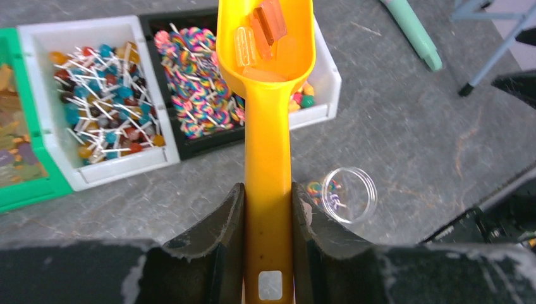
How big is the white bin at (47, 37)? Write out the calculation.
Real size ≈ 18.8 cm
Opposite edges: (77, 20), (119, 178)
Size in the image = √((119 − 77)² + (178 − 20)²) = 163 px
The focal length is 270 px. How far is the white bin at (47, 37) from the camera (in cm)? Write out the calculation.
Distance = focal length × real size ÷ size in the image = 270 × 18.8 ÷ 163 = 31.1 cm
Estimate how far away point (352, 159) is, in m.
0.45
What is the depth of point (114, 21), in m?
0.32
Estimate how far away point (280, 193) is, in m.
0.13
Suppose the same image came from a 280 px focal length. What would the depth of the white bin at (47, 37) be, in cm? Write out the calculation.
Distance = focal length × real size ÷ size in the image = 280 × 18.8 ÷ 163 = 32.3 cm
